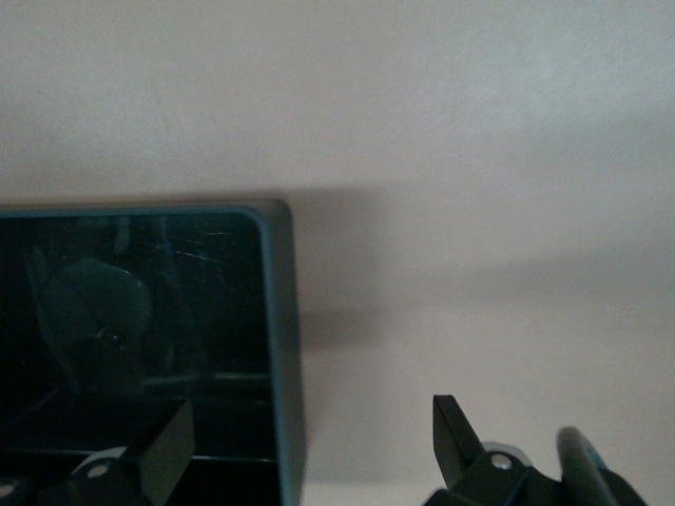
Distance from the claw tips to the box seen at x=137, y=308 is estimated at 19.9 centimetres.
